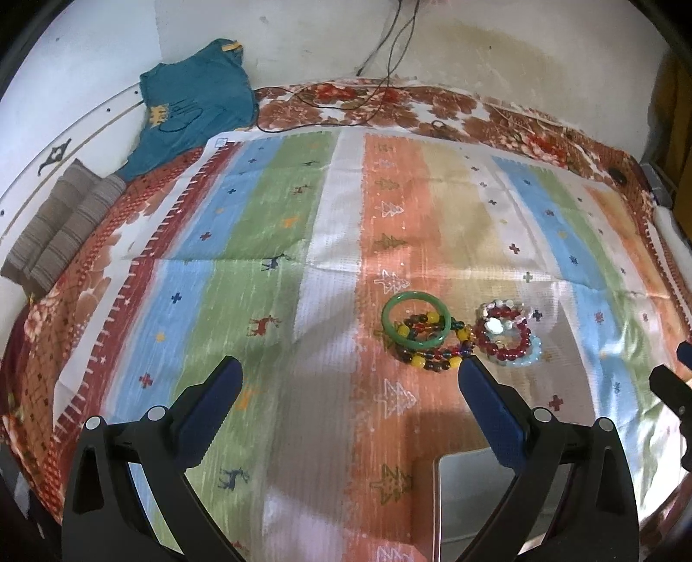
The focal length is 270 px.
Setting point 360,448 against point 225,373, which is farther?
point 360,448

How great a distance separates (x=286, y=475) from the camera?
17.8cm

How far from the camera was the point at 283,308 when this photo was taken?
283mm

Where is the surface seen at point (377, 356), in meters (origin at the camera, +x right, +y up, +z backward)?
(0.027, -0.070, -0.256)

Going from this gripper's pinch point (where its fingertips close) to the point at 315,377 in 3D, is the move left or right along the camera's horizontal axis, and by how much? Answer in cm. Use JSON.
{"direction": "left", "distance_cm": 3.2}

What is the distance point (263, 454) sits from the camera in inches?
7.44

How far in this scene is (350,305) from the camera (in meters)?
0.29

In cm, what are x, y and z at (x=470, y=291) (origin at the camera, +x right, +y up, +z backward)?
(14.6, -0.8, -30.2)

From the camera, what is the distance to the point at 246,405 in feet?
0.71

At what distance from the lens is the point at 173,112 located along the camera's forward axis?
1.727 feet

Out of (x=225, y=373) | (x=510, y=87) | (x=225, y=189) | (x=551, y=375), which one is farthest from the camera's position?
(x=510, y=87)

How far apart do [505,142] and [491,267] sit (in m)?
0.54

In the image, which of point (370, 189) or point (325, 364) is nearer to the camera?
point (325, 364)

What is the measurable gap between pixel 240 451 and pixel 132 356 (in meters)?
0.18

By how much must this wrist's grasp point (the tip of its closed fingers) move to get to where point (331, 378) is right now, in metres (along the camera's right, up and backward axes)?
(-0.017, -0.052, -0.107)

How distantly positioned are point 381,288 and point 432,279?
0.07 m

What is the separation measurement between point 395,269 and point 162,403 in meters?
0.31

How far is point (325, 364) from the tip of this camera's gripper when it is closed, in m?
0.12

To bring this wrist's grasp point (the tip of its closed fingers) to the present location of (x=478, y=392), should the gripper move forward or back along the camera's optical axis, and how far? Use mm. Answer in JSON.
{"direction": "back", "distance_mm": 40}

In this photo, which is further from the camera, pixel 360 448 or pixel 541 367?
pixel 541 367

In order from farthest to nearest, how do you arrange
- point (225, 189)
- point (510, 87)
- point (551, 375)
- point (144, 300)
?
1. point (510, 87)
2. point (225, 189)
3. point (144, 300)
4. point (551, 375)

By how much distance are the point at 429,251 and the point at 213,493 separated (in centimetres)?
36.9

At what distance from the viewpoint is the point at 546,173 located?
1.701 ft

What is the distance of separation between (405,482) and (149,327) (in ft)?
1.09

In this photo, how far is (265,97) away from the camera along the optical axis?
668mm

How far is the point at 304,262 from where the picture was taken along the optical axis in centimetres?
31.9

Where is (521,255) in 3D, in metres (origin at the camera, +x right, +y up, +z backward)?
(0.254, 0.044, -0.335)
